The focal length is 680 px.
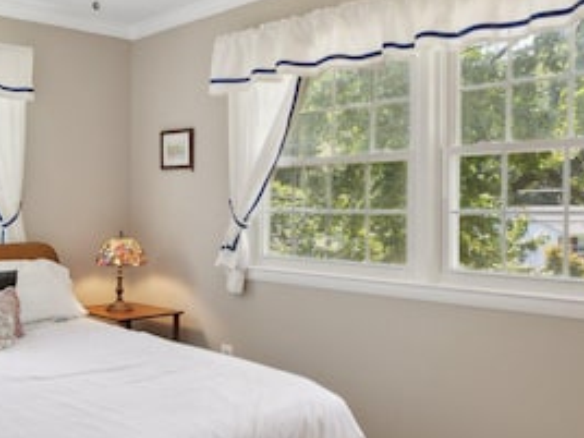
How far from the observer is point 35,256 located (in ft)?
13.0

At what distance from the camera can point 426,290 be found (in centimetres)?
320

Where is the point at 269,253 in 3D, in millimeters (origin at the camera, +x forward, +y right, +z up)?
(3887, -149, -197)

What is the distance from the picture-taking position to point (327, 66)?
11.3 ft

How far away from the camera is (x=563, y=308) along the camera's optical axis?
284cm

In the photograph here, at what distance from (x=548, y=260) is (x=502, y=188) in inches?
13.5

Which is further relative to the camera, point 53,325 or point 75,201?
point 75,201

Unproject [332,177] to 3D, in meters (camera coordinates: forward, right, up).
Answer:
(3.63, 0.19, 0.22)

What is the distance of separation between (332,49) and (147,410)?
206 centimetres

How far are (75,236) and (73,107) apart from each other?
2.78 ft

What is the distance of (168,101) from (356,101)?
1.40 metres

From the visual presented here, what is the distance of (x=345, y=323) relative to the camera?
3.48 metres

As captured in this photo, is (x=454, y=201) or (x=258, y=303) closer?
(x=454, y=201)

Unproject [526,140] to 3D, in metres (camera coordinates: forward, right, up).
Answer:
(2.99, 0.92, 0.32)

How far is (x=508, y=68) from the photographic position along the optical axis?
3049 mm

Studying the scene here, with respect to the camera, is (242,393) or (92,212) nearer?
(242,393)

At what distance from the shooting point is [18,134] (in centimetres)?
387

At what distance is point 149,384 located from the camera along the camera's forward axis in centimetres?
241

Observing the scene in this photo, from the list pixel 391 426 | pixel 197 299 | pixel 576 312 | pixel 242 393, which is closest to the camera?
pixel 242 393

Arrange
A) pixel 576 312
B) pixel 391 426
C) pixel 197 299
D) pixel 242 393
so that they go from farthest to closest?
pixel 197 299 → pixel 391 426 → pixel 576 312 → pixel 242 393

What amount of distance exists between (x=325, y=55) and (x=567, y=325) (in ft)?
5.31

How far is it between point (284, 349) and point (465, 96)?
157cm

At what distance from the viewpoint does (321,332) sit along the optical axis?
11.7 feet
